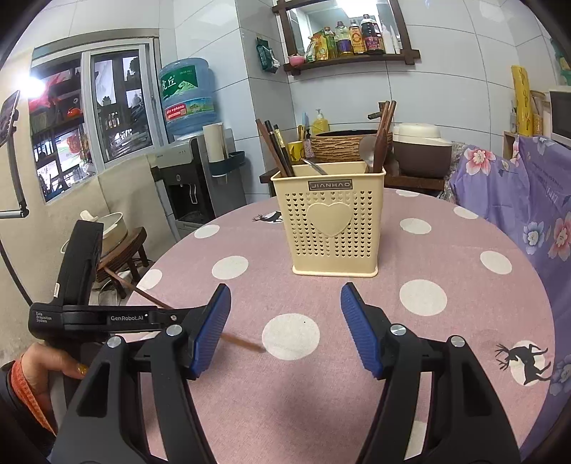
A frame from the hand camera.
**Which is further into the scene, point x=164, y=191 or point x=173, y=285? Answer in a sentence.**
Point x=164, y=191 is the more distant one.

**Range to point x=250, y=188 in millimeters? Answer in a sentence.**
The camera is 1142 millimeters from point x=250, y=188.

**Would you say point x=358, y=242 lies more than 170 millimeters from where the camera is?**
yep

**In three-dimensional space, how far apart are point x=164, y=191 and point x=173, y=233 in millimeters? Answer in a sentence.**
It's about 252 millimeters.

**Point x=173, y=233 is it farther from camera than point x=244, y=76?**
yep

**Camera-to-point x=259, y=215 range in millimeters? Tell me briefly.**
Estimated at 569 millimeters.

